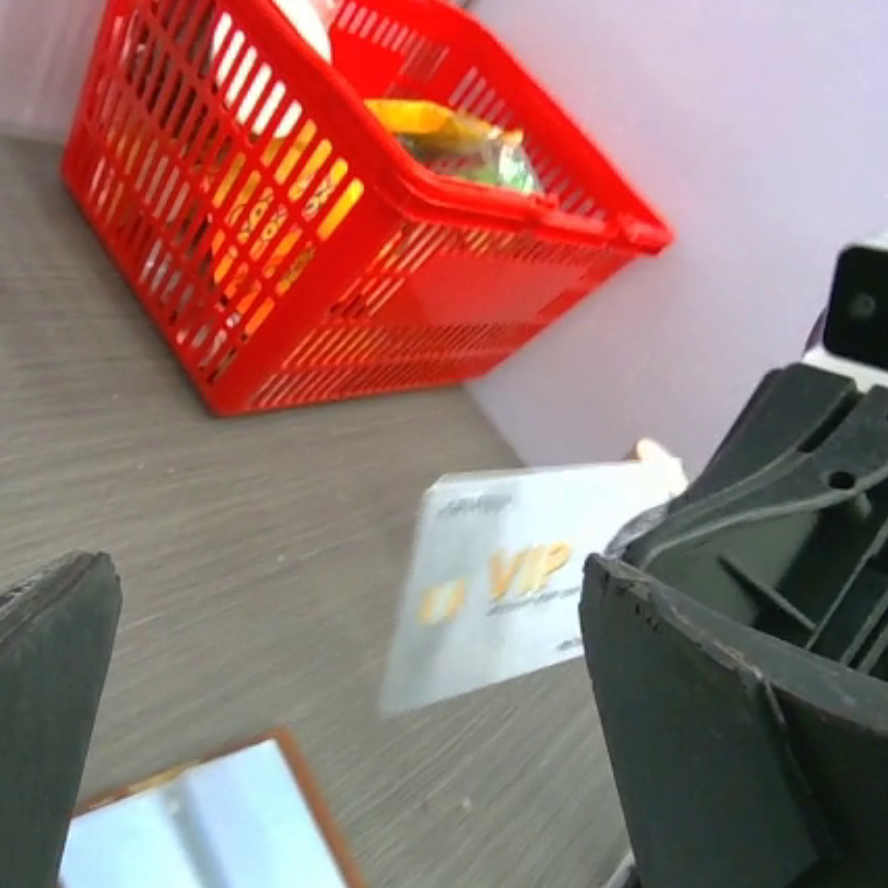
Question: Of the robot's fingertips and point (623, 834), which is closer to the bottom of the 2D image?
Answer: point (623, 834)

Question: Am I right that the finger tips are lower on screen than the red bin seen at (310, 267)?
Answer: yes

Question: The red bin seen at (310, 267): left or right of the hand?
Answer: left

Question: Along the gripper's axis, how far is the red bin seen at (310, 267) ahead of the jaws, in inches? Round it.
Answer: 13 in

